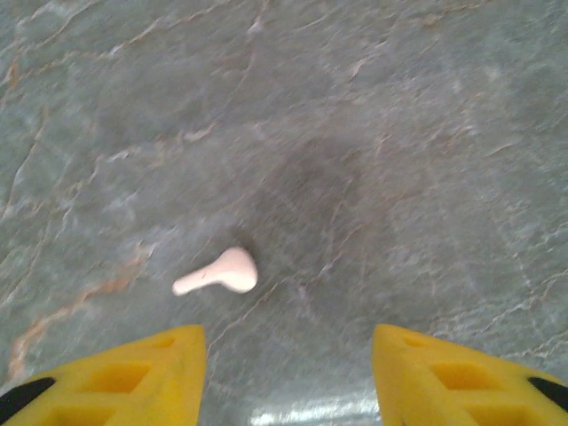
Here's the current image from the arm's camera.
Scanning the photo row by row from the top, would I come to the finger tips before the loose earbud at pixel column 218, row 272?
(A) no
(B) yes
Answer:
A
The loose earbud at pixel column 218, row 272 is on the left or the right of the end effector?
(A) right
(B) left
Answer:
B
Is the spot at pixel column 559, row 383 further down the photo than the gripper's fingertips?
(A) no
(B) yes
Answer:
B
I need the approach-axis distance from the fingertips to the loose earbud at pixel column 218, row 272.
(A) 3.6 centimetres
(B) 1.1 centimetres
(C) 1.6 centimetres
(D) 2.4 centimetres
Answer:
A
